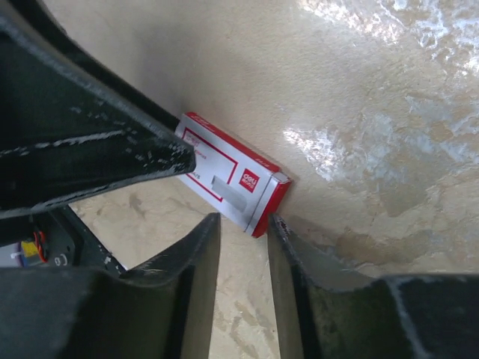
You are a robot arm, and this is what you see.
Please say distance from gripper finger tip until the red label at (248, 181). (in centimetres) Roughly is fine.
roughly 2 cm
